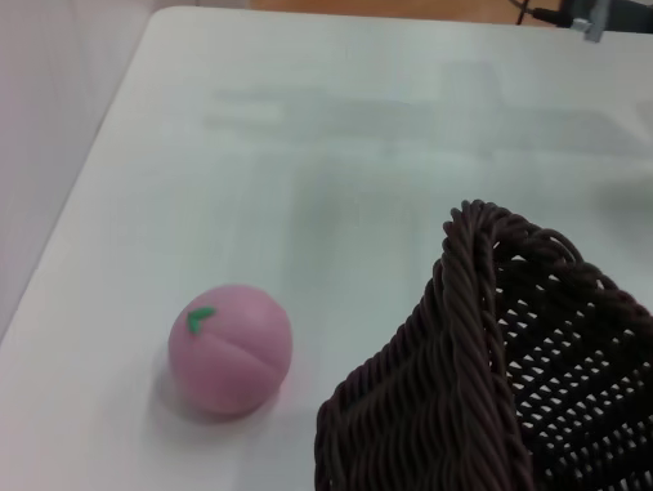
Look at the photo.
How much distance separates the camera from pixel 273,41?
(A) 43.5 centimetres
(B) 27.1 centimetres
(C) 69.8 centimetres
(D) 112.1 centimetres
C
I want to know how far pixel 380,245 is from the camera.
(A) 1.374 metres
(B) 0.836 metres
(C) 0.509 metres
C
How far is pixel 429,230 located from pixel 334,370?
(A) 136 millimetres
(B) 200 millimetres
A
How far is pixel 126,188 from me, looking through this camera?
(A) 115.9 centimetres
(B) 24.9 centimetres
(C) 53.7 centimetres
C
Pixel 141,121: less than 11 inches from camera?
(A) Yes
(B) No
B
